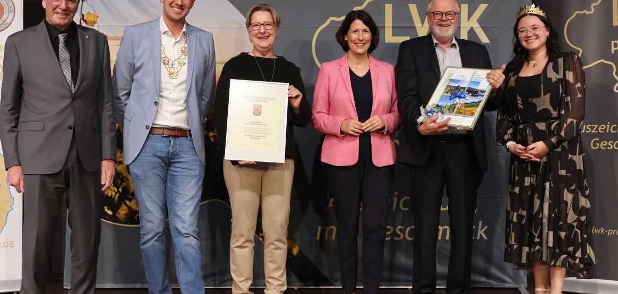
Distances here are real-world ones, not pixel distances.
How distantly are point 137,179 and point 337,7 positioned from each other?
1.93 meters

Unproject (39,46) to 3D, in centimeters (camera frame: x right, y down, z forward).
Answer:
(-139, -51, 275)

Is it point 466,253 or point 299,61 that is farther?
point 299,61

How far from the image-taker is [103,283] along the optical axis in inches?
154

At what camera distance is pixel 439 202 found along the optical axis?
3.15 m

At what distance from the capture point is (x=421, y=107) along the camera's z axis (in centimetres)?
296

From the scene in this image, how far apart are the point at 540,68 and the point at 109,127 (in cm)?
248

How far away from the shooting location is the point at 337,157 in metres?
3.05

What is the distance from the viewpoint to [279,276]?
3280 millimetres

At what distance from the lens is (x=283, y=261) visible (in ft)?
10.8

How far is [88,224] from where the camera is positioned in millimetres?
2861

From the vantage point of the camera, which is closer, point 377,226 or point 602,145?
point 377,226

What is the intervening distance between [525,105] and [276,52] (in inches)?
68.8

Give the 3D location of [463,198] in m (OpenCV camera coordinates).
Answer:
(0.90, 0.30, 3.12)

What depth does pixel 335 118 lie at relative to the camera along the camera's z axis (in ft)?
10.0

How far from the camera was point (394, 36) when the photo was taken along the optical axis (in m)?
3.90

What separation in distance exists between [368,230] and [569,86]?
1.39 metres

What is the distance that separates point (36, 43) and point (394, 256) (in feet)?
8.92

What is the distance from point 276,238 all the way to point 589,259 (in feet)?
5.95

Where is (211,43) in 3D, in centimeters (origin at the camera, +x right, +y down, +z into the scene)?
(-57, -60, 311)
